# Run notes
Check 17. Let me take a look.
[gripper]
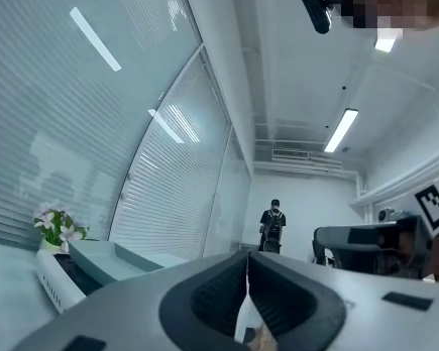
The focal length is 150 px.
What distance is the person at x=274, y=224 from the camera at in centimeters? ~274 cm
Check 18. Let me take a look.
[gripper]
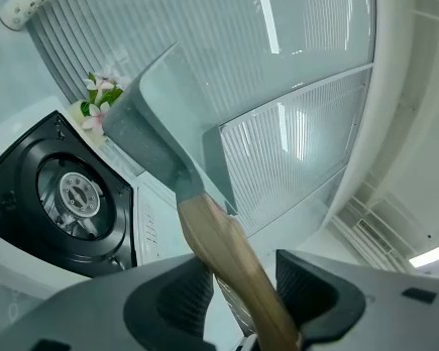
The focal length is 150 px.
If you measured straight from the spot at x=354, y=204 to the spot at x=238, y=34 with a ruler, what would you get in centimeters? ~365 cm
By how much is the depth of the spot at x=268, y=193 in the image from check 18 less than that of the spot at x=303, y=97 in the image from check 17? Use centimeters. 135 cm
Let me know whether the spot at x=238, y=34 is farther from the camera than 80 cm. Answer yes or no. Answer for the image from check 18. No
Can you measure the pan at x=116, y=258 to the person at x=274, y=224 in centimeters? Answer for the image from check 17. ~280 cm
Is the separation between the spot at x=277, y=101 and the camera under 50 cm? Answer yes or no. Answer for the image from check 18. No
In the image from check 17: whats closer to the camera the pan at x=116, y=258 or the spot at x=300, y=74 The pan at x=116, y=258
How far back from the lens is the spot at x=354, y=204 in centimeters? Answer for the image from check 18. ~245 cm
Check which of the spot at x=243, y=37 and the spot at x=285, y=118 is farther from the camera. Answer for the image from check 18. The spot at x=285, y=118
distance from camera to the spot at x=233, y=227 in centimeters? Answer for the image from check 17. ~263 cm
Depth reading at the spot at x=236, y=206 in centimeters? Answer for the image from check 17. ~271 cm
